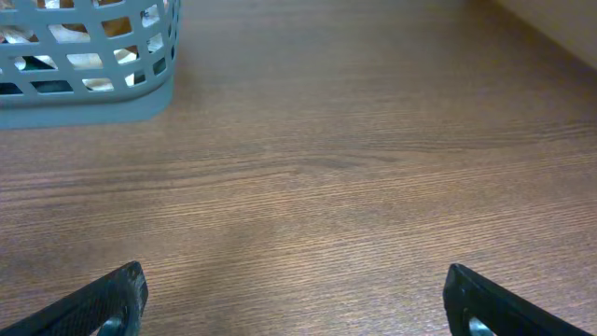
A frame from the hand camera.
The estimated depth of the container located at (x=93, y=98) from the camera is 26 centimetres.
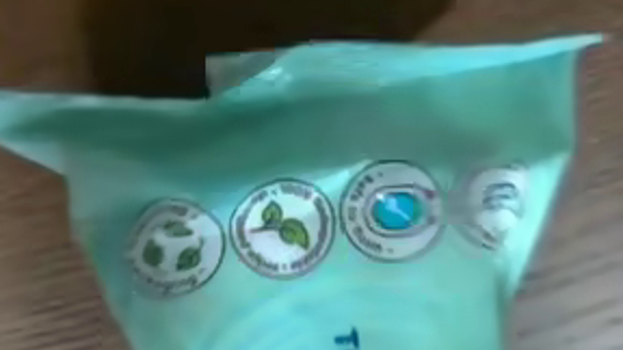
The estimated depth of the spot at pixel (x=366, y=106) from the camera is 10 centimetres.
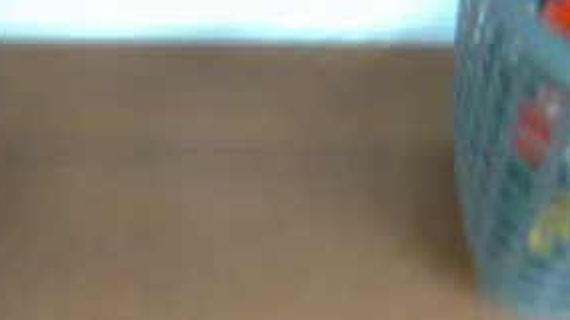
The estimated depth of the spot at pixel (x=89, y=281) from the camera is 52 centimetres.
